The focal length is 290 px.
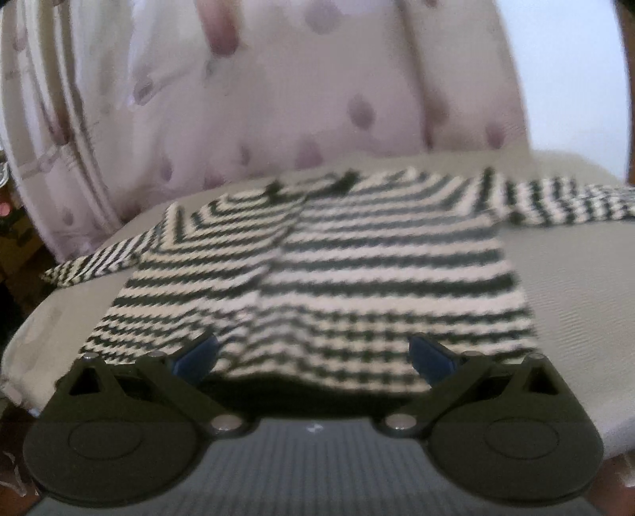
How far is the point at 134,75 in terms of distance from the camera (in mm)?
535

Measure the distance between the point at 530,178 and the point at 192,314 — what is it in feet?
1.773

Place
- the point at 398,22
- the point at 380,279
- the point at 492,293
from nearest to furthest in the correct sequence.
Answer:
the point at 492,293, the point at 380,279, the point at 398,22

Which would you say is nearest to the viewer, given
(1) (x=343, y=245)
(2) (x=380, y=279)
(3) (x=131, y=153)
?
(2) (x=380, y=279)

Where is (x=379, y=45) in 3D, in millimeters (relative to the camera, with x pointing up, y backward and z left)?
(441, -462, -132)

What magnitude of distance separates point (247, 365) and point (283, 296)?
0.082 meters

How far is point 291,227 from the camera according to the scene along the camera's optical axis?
0.380 metres

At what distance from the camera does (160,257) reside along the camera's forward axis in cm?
40.7

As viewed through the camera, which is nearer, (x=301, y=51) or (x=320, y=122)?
(x=301, y=51)

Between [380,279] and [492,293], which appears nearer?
[492,293]

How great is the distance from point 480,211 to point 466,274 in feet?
0.388

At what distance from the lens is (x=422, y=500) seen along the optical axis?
34 mm

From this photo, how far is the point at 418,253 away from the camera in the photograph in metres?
0.278

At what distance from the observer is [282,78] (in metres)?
0.530

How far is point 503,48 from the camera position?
38.8 centimetres

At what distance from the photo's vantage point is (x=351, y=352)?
0.201m

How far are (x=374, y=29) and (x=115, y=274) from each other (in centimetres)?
68.8

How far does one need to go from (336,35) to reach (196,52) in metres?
0.320

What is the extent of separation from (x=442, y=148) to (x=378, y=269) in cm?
44.2

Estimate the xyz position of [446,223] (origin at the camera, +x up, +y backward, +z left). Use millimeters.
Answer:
(49, -308, -150)

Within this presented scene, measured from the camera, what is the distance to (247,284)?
0.940 ft

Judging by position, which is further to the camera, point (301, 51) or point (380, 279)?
point (301, 51)

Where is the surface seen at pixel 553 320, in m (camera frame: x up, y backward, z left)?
(-0.044, -0.178, -0.194)
